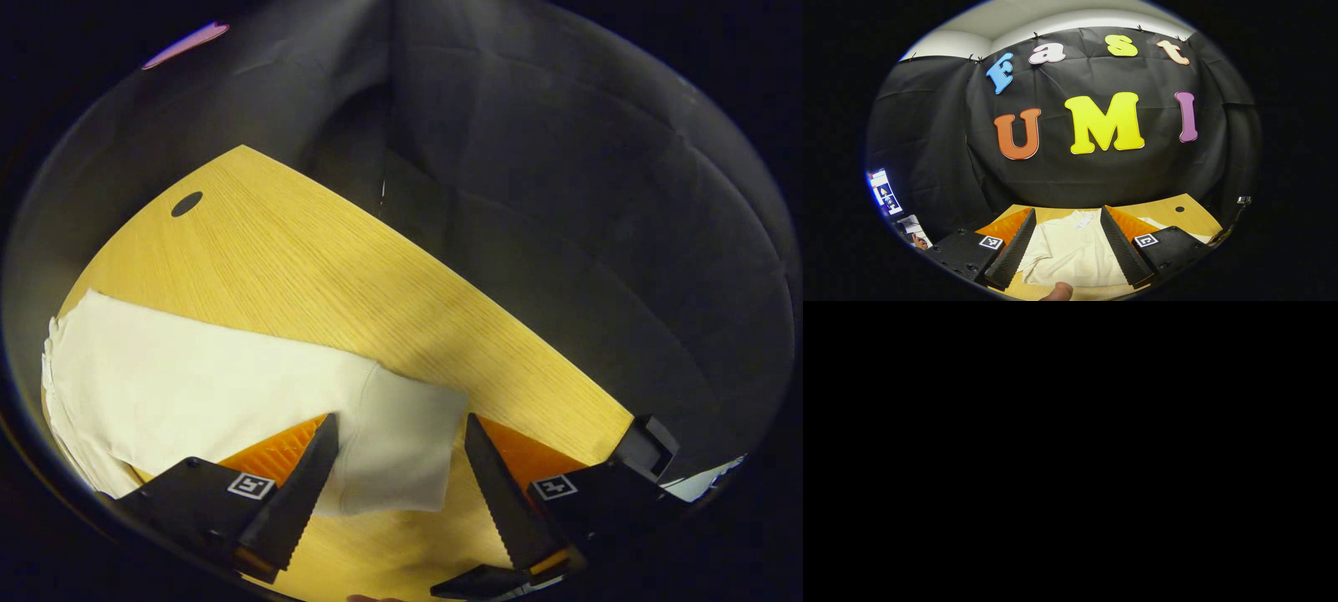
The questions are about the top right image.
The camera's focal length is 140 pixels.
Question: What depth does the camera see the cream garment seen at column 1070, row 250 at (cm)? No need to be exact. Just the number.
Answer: 35

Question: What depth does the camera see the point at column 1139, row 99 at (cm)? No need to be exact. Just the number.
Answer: 51

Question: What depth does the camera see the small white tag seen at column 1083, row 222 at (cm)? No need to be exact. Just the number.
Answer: 51

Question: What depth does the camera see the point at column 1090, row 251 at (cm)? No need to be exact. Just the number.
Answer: 33

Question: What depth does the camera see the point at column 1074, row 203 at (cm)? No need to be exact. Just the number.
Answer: 65

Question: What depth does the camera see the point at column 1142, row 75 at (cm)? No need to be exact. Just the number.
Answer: 49

